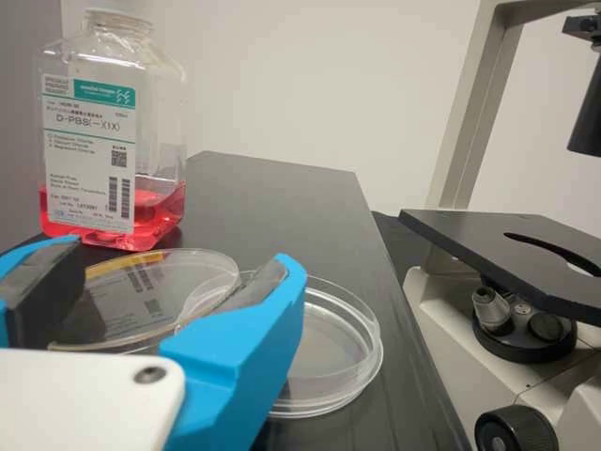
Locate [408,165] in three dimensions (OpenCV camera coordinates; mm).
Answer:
(273, -149, 1035)

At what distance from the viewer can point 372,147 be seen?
102.1 centimetres

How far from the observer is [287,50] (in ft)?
3.136

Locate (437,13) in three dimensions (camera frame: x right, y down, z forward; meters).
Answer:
(0.304, -0.472, 0.924)

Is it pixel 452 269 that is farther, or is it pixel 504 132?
pixel 504 132

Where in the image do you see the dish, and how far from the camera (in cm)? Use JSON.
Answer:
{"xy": [324, 352], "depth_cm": 19.6}

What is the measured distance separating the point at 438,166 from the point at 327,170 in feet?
0.790

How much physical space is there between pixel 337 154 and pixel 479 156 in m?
0.614

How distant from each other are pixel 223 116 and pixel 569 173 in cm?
85.2

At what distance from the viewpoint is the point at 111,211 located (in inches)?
10.43

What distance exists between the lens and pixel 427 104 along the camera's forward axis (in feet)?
3.240

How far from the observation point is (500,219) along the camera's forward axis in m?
0.398

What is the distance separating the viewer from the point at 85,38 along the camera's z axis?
24.9 cm

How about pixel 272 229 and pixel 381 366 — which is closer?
pixel 381 366

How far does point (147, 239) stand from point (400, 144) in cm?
84.6

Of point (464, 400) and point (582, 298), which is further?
point (464, 400)

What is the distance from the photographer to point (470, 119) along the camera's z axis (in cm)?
41.4

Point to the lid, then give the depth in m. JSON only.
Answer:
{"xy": [142, 296], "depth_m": 0.218}

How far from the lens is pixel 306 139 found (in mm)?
1019
